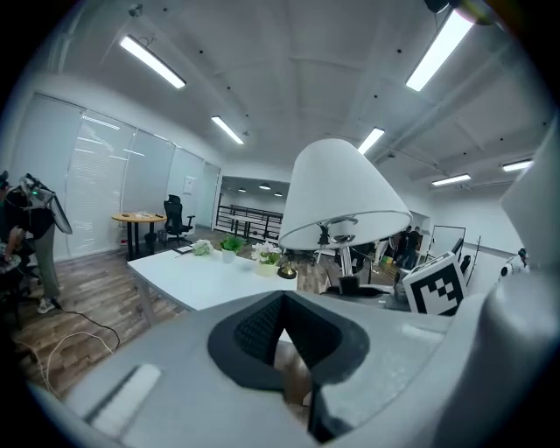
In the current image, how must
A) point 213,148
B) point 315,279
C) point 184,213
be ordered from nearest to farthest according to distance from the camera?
1. point 315,279
2. point 184,213
3. point 213,148

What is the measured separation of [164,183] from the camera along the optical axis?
244.8 cm

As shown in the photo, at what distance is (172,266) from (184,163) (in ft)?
11.591

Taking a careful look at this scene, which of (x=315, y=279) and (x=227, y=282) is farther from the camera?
(x=315, y=279)

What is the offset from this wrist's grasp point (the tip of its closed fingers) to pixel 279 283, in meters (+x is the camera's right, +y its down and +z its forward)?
(-0.020, 0.288, 0.619)

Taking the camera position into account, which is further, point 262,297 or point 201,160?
point 201,160

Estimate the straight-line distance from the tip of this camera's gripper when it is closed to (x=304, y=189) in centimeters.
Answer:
11.4

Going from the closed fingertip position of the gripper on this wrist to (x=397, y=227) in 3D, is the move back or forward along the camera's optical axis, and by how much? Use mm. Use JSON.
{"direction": "forward", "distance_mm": 70}

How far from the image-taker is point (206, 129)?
3.159 meters

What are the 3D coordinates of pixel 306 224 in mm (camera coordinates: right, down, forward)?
(26, 0, 137)

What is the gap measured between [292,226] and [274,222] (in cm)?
450.5

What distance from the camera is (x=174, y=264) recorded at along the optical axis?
616mm

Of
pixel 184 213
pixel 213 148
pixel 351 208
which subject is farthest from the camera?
pixel 213 148

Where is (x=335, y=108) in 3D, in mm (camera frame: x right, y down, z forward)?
(1195, -2587, 2243)

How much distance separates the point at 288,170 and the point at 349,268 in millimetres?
4346

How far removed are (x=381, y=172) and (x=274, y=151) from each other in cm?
364.4

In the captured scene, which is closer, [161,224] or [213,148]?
[161,224]

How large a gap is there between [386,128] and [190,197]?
17.641 ft

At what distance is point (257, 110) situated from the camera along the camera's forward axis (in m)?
2.808

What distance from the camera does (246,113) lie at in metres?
2.938

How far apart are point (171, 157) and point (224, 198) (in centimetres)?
276.4

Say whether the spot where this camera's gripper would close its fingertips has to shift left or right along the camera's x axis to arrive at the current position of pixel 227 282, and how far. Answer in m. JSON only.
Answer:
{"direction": "left", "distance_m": 0.287}

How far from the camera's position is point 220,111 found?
270.8cm

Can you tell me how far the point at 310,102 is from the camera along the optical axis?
2299 millimetres

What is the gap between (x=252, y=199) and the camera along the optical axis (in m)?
5.216

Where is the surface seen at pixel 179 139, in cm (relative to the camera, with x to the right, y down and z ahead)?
(-255.2, -213.4, 248.3)

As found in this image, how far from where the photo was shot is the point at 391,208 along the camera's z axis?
0.113 meters
